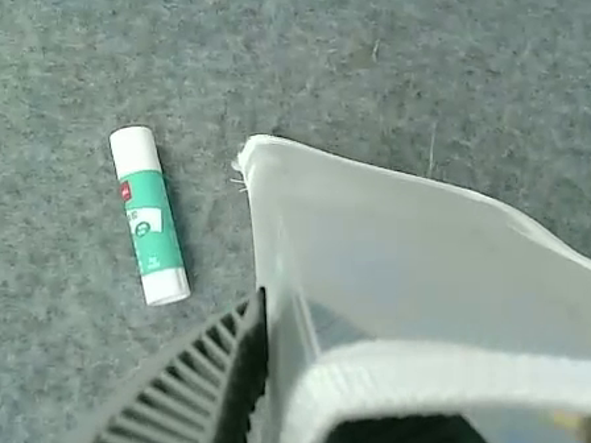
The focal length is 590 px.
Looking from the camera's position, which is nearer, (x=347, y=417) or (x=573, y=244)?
(x=347, y=417)

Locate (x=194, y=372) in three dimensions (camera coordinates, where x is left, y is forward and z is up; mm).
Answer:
(18, 107, -27)

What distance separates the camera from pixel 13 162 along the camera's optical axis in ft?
0.950

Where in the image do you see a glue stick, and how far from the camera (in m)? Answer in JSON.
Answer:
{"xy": [147, 218], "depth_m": 0.278}

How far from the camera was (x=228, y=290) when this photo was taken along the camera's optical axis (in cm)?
27.5

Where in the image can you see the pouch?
[438, 266]

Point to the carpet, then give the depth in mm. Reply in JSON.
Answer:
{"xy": [503, 29], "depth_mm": 312}

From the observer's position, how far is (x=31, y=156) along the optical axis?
291 mm

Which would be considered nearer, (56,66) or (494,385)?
(494,385)

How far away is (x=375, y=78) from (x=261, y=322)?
0.202 metres

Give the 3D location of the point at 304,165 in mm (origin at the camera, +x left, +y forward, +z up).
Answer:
(-4, 288, 27)

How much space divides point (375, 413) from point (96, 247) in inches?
8.55

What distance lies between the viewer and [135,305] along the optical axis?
273mm

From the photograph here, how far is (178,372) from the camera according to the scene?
0.107 metres

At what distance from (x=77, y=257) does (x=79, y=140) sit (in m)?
0.057

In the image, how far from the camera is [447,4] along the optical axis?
315 millimetres

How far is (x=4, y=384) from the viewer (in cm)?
26.6

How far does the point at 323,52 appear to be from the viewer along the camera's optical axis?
305 mm
